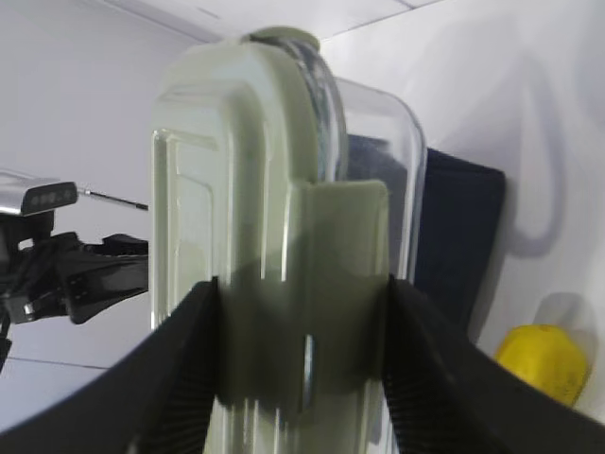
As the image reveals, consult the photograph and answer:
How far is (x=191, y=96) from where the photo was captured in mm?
129

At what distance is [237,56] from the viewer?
112 millimetres

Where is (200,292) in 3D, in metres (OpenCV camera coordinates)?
(-0.023, 0.019, 0.104)

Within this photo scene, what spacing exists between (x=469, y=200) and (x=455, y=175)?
2.3 centimetres

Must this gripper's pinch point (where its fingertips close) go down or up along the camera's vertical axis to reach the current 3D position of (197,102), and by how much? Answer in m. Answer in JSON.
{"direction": "up", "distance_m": 0.054}

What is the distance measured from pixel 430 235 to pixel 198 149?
236 millimetres

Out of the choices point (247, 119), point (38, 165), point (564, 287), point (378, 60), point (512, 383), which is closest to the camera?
point (512, 383)

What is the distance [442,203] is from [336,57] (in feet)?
1.465

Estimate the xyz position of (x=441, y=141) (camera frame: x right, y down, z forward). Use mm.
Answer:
(132, -65, 446)

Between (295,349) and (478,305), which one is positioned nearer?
(295,349)

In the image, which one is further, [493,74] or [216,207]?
[493,74]

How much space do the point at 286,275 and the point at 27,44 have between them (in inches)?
38.79

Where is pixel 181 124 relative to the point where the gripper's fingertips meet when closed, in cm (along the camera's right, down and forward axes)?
(-3.5, -5.0, 1.5)

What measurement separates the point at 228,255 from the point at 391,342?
0.041m

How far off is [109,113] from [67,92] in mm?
81

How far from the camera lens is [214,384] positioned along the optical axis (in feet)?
0.338

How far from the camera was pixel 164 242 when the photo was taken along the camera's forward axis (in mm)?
158

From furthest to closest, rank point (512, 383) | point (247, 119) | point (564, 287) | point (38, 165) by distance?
point (38, 165) → point (564, 287) → point (247, 119) → point (512, 383)

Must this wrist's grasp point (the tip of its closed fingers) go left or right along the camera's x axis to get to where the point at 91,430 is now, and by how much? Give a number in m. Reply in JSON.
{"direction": "left", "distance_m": 0.026}

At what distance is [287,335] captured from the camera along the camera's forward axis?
0.321 feet

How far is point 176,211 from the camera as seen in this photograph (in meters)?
0.148

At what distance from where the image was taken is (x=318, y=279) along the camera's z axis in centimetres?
9.7

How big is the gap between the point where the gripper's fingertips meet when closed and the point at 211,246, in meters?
0.028

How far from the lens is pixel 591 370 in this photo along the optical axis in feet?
0.889

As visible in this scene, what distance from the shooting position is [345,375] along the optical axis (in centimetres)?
10.5

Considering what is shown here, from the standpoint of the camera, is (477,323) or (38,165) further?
(38,165)

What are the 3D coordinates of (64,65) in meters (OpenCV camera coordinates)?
(-0.459, -0.276, 0.896)
